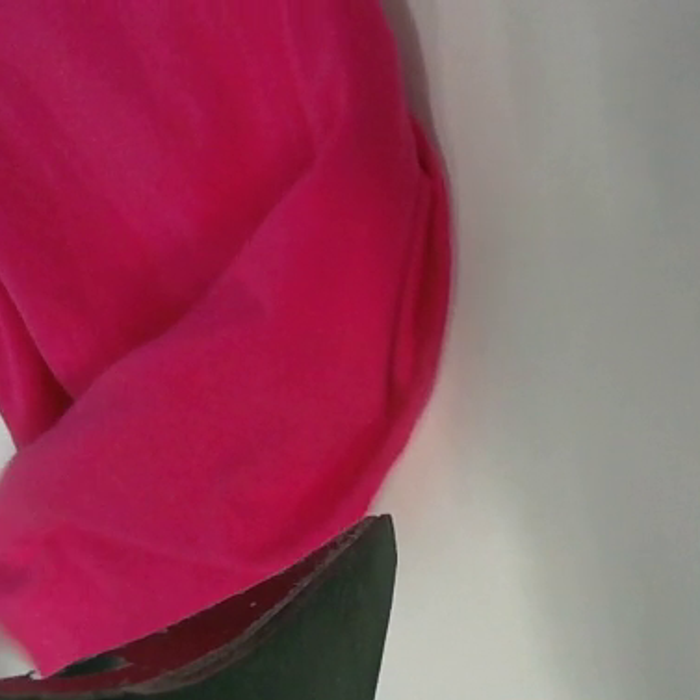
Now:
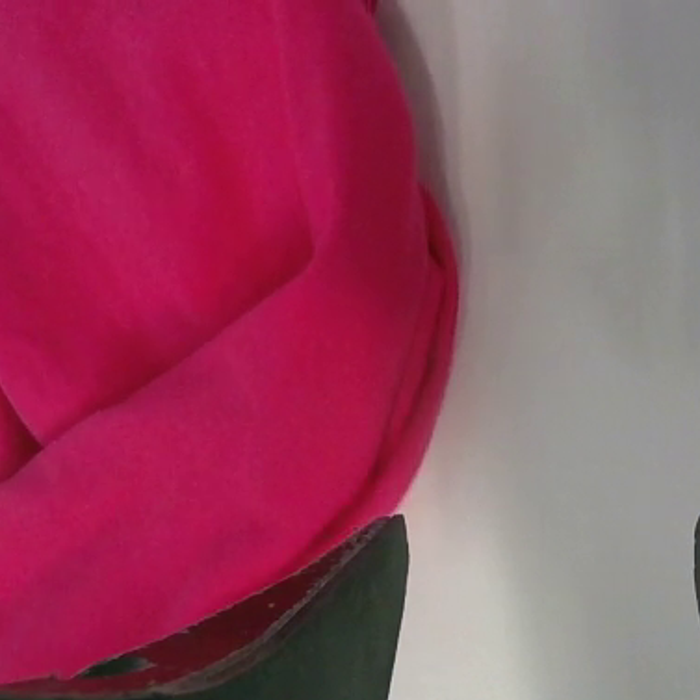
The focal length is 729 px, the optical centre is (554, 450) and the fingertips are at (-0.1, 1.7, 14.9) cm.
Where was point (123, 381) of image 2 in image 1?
[142, 329]
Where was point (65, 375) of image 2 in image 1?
[90, 328]
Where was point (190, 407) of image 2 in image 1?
[200, 354]
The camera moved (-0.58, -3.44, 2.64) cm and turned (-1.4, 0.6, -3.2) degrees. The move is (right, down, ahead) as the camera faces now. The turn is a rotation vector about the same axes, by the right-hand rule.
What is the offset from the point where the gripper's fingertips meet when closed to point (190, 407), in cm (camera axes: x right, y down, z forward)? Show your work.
Same point in image 1: (200, 354)
Lens distortion: small
With the camera's turn undone = (200, 354) rotated by (1.4, -0.6, 3.2) degrees = (196, 315)
Shift in y = 315 − 407 = -92 px
Pixels from centre = 315 − 450 = -135 px
Depth = (focal length × move down − pixels from centre × move ahead) ÷ shift = (729 × (-3.44) − (-135) × 2.64) ÷ (-92) = (-2507.76 − (-356.4)) ÷ (-92) = -2151.36 ÷ (-92) = 23.4 cm
Right of the camera = (x − centre x) × depth ÷ focal length = (190 − 554) × 23.4 ÷ 729 = -11.7 cm
Down from the camera = (y − centre y) × depth ÷ focal length = (407 − 450) × 23.4 ÷ 729 = -1.4 cm
From the fingertips = (right, down, depth) − fingertips = (-11.7, -1.4, 23.4) − (-0.1, 1.7, 14.9) = (-11.6, -3.1, 8.5) cm
Would closing now pinch that exact spot? no
